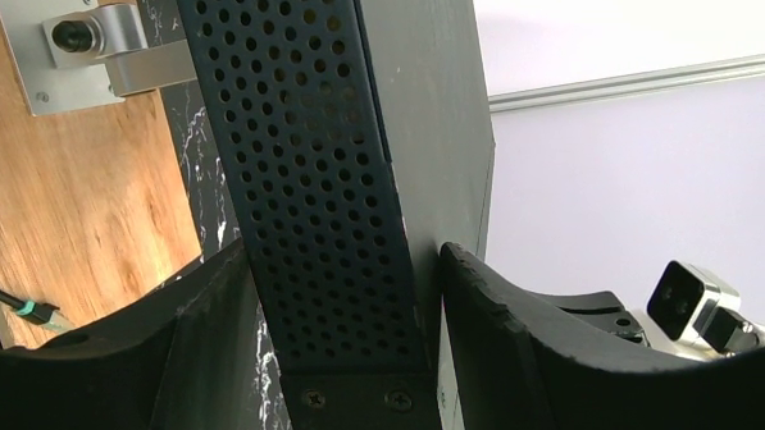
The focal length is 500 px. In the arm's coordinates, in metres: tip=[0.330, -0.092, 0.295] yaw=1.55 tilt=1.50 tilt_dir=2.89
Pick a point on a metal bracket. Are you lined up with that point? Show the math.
Metal bracket: at (81, 55)
Spot straight below the gripper: (351, 253)
Offset right in the image ≈ 0.077 m, after correcting for the viewing angle (in raw pixels, the point is left of the landing spot)
Offset up in the image ≈ 0.206 m
Image right, in the arm's axes = (cos(yaw), sin(yaw)) = (cos(1.55), sin(1.55)) = (0.021, 1.000)
Image up, in the arm's axes = (-sin(yaw), cos(yaw)) = (-1.000, 0.021)
Move = offset right × image right + offset up × image up = 0.077 × (0.021, 1.000) + 0.206 × (-1.000, 0.021) = (-0.204, 0.081) m
Target = tip + move = (0.330, -0.092) + (-0.204, 0.081) = (0.126, -0.011) m
Distance to move = √((-0.204)² + 0.081²) = 0.219 m
Lined up (within 0.02 m)? 0.219 ≥ 0.02, so no
